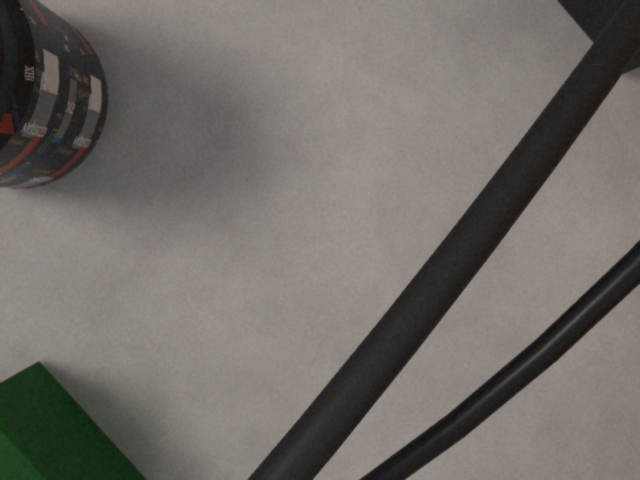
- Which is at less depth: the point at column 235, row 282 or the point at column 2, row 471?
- the point at column 2, row 471
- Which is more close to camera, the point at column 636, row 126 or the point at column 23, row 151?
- the point at column 23, row 151
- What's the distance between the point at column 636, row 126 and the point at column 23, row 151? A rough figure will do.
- 27 cm
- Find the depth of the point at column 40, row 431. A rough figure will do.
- 31 cm
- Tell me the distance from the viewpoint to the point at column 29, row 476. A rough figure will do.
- 30 cm
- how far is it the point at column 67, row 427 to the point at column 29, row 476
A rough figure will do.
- 4 cm
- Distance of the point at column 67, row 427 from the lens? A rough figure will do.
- 34 cm
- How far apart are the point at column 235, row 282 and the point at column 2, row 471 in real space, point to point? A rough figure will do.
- 13 cm
